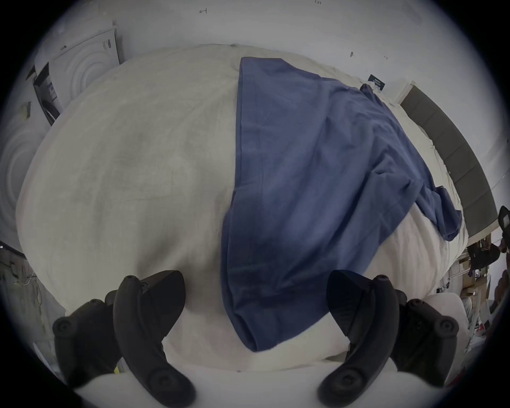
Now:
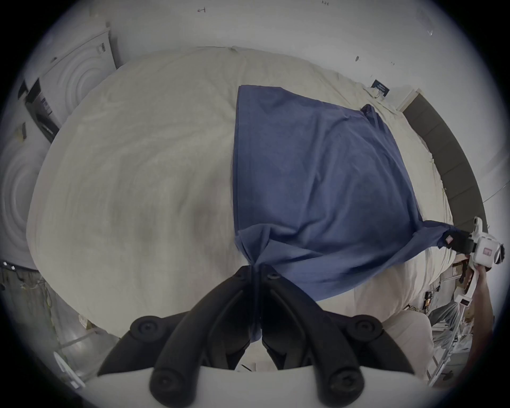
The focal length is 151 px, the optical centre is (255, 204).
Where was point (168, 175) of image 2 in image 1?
[166, 110]
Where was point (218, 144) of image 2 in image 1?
[222, 89]
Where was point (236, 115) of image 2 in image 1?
[239, 75]
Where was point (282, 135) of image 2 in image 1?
[286, 88]
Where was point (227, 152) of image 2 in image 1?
[232, 93]
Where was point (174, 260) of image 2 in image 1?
[153, 186]
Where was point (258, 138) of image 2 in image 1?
[263, 87]
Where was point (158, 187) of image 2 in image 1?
[153, 120]
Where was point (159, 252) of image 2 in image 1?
[137, 178]
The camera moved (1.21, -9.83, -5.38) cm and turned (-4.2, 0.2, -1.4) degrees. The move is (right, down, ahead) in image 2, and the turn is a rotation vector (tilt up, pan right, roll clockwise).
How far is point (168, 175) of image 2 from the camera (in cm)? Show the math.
Same point in image 1: (166, 110)
Lens distortion: too large to triangulate
Depth by eye ≈ 20.0 cm
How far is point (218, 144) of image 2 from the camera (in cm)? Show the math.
Same point in image 1: (222, 89)
Lens distortion: too large to triangulate
Depth by eye ≈ 23.0 cm
